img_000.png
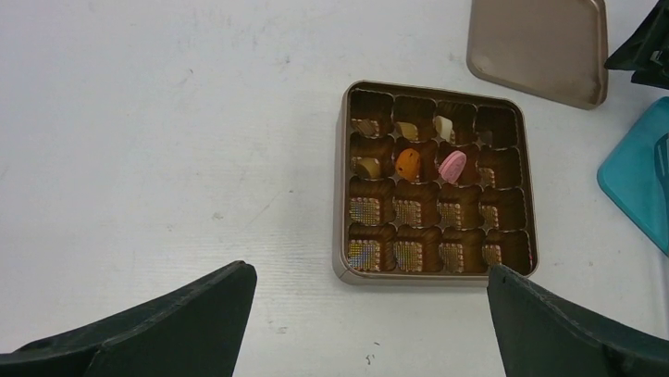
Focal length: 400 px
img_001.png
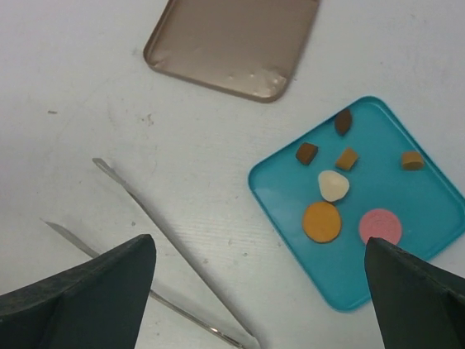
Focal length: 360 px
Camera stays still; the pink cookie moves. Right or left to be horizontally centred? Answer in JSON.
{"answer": "left"}
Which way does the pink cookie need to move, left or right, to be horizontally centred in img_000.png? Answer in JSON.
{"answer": "left"}
